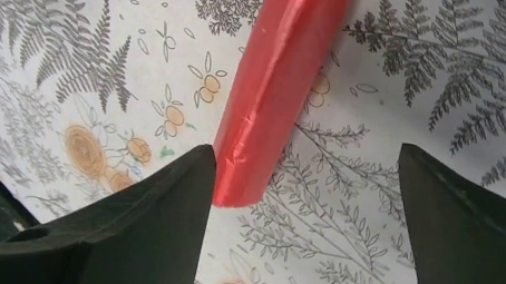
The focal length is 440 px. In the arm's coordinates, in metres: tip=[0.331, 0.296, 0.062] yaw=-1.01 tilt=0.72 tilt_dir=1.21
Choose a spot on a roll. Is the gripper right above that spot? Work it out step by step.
Roll: at (282, 77)
Spot straight below the gripper: (358, 113)
Offset right in the picture ≈ -0.020 m
Offset up in the picture ≈ 0.019 m
Picture right, in the arm's axes = (cos(yaw), sin(yaw)) = (cos(-1.01), sin(-1.01)) = (0.532, -0.847)
Picture up, in the arm's axes = (-sin(yaw), cos(yaw)) = (0.847, 0.532)
Move = offset right * picture right + offset up * picture up = -0.020 * (0.532, -0.847) + 0.019 * (0.847, 0.532) = (0.005, 0.027) m
Goal = tip + move = (0.331, 0.296) + (0.005, 0.027) = (0.336, 0.323) m
Distance to move = sqrt(0.005^2 + 0.027^2) = 0.027 m
Lined up (within 0.02 m)? 0.027 >= 0.02, so no
